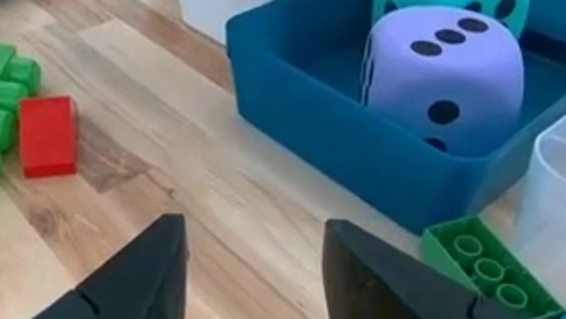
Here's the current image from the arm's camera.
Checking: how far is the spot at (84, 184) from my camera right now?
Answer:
It's about 361 millimeters away.
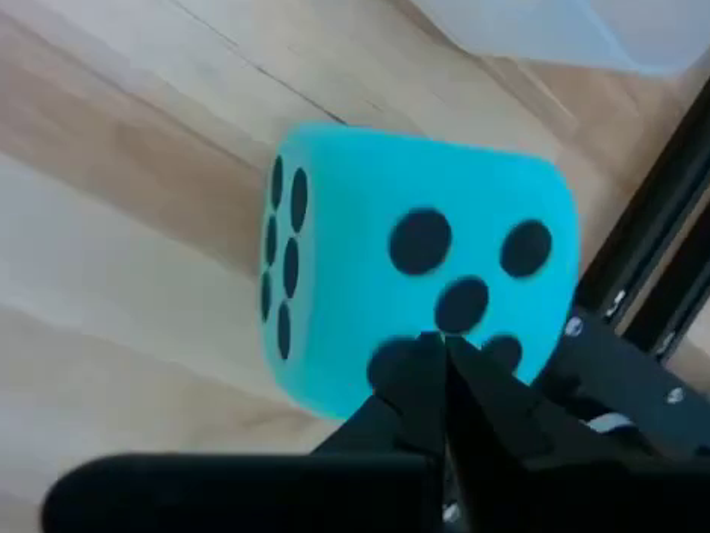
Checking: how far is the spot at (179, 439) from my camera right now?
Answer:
It's about 200 millimeters away.
